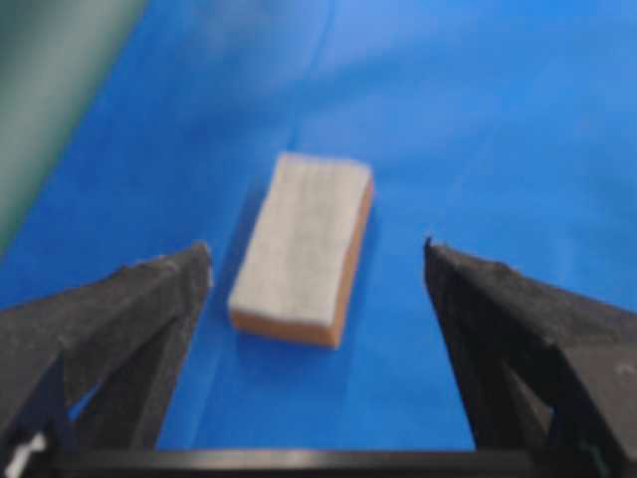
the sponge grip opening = 60 mm
